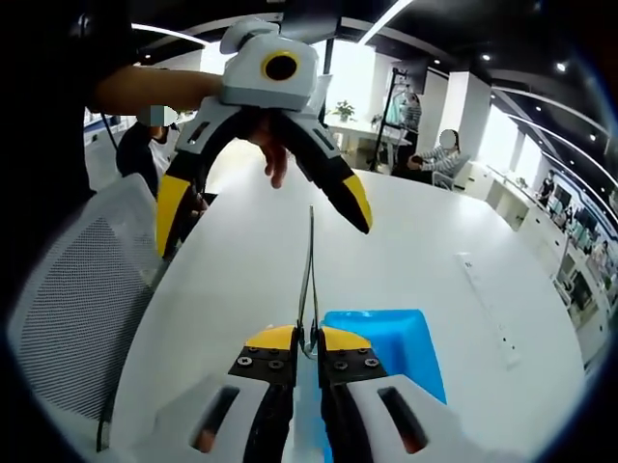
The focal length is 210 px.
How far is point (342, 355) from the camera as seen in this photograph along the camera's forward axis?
7.7 centimetres

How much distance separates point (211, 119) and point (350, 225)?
0.35 metres

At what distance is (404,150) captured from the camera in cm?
202.0

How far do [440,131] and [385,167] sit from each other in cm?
247.1

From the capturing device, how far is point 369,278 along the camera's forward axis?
1.026ft

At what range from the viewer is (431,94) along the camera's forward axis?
280.1 cm

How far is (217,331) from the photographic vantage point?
21.1 cm

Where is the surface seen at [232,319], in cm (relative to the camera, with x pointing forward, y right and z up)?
(22.8, -9.8, -10.6)

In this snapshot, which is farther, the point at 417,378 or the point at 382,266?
the point at 382,266

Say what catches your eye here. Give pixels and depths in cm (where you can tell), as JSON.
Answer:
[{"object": "tweezers", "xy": [309, 275]}, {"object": "container", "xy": [396, 352], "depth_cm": 21.0}]

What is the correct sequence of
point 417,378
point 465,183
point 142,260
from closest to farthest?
point 417,378 → point 142,260 → point 465,183

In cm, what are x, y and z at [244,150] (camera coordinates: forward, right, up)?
(321.0, -114.1, 147.5)

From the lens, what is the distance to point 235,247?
0.33 m

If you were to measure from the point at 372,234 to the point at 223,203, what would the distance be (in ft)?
1.12

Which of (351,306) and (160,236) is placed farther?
(351,306)

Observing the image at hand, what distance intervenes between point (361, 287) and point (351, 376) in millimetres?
243

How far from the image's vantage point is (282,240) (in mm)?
363

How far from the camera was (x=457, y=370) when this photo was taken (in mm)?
180
